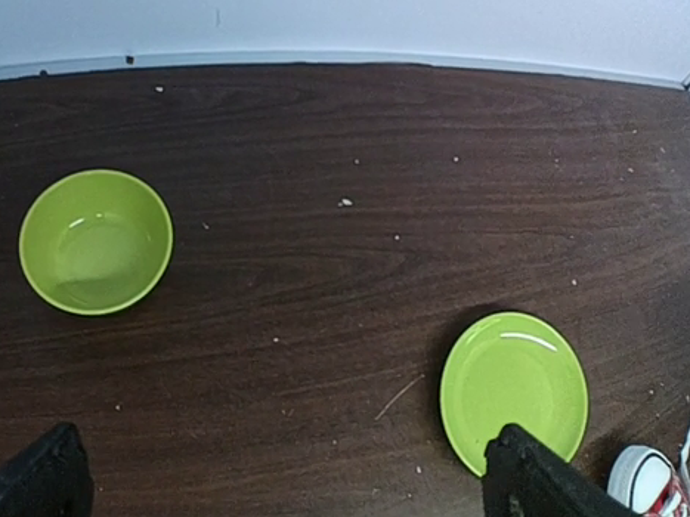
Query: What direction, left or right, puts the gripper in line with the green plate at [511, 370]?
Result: Right
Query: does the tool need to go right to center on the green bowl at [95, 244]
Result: No
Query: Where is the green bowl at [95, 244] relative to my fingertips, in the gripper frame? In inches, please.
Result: 6.0 inches left, then 3.9 inches down, then 10.3 inches forward
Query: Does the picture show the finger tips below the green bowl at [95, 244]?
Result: Yes
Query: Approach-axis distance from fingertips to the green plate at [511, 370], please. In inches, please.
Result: Approximately 8.9 inches
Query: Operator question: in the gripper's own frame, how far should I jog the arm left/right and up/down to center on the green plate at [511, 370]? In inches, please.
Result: 7.6 inches right, then 7.9 inches down
